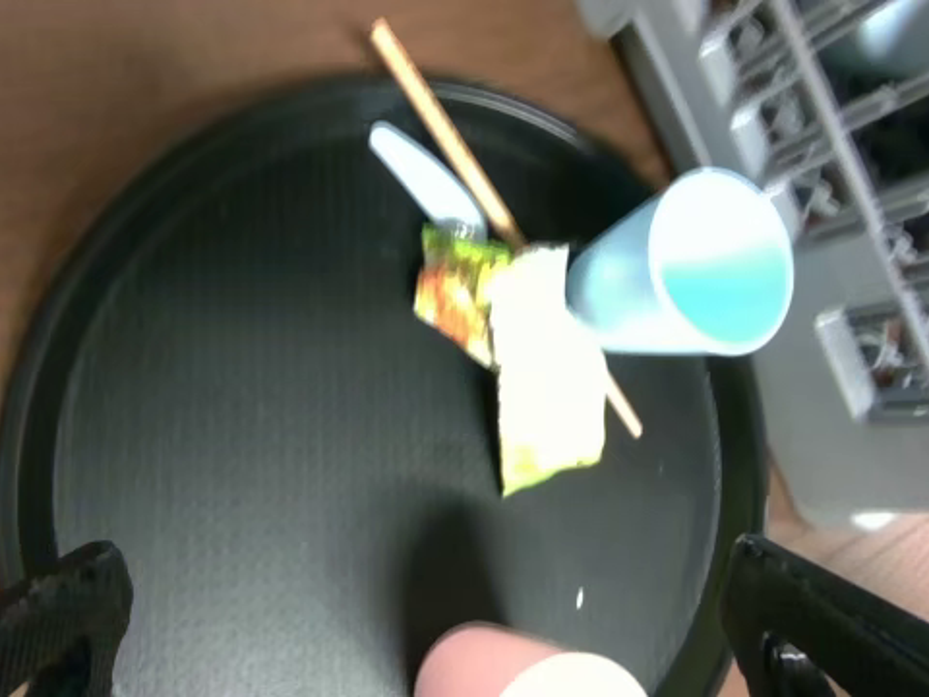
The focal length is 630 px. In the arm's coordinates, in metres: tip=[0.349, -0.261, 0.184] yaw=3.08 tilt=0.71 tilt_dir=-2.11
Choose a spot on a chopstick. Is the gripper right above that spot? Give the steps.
Chopstick: at (411, 80)
Where the gripper would land: (262, 494)
Gap right in the image ≈ 0.053 m
Gap up in the image ≈ 0.185 m
Image right, in the arm's axes = (cos(yaw), sin(yaw)) = (cos(3.08), sin(3.08)) = (-0.998, 0.062)
Image up, in the arm's axes = (-sin(yaw), cos(yaw)) = (-0.062, -0.998)
Move = gap right × image right + gap up × image up = 0.053 × (-0.998, 0.062) + 0.185 × (-0.062, -0.998) = (-0.064, -0.181) m
New position = tip + move = (0.349, -0.261) + (-0.064, -0.181) = (0.285, -0.442) m
Distance to move = √((-0.064)² + (-0.181)²) = 0.192 m
Lined up (within 0.02 m)? 0.192 ≥ 0.02, so no
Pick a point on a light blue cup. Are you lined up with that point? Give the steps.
Light blue cup: at (682, 277)
Where the gripper would land: (262, 494)
Gap right in the image ≈ 0.199 m
Gap up in the image ≈ 0.106 m
Image right, in the arm's axes = (cos(yaw), sin(yaw)) = (cos(3.08), sin(3.08)) = (-0.998, 0.062)
Image up, in the arm's axes = (-sin(yaw), cos(yaw)) = (-0.062, -0.998)
Move = gap right × image right + gap up × image up = 0.199 × (-0.998, 0.062) + 0.106 × (-0.062, -0.998) = (-0.205, -0.093) m
New position = tip + move = (0.349, -0.261) + (-0.205, -0.093) = (0.144, -0.354) m
Distance to move = √((-0.205)² + (-0.093)²) = 0.225 m
Lined up (within 0.02 m)? 0.225 ≥ 0.02, so no
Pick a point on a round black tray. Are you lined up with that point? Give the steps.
Round black tray: at (248, 423)
Where the gripper would land: (262, 494)
Gap right in the image ≈ -0.008 m
Gap up in the image ≈ 0.030 m
Image right, in the arm's axes = (cos(yaw), sin(yaw)) = (cos(3.08), sin(3.08)) = (-0.998, 0.062)
Image up, in the arm's axes = (-sin(yaw), cos(yaw)) = (-0.062, -0.998)
Move = gap right × image right + gap up × image up = -0.008 × (-0.998, 0.062) + 0.030 × (-0.062, -0.998) = (0.006, -0.030) m
New position = tip + move = (0.349, -0.261) + (0.006, -0.030) = (0.355, -0.291) m
Distance to move = √(0.006² + (-0.030)²) = 0.031 m
Lined up (within 0.02 m)? 0.031 ≥ 0.02, so no
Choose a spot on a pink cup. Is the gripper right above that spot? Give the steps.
Pink cup: at (488, 661)
Where the gripper would land: (262, 494)
Gap right in the image ≈ 0.076 m
Gap up in the image ≈ -0.058 m
Image right, in the arm's axes = (cos(yaw), sin(yaw)) = (cos(3.08), sin(3.08)) = (-0.998, 0.062)
Image up, in the arm's axes = (-sin(yaw), cos(yaw)) = (-0.062, -0.998)
Move = gap right × image right + gap up × image up = 0.076 × (-0.998, 0.062) + (-0.058) × (-0.062, -0.998) = (-0.072, 0.063) m
New position = tip + move = (0.349, -0.261) + (-0.072, 0.063) = (0.277, -0.198) m
Distance to move = √((-0.072)² + 0.063²) = 0.096 m
Lined up (within 0.02 m)? 0.096 ≥ 0.02, so no
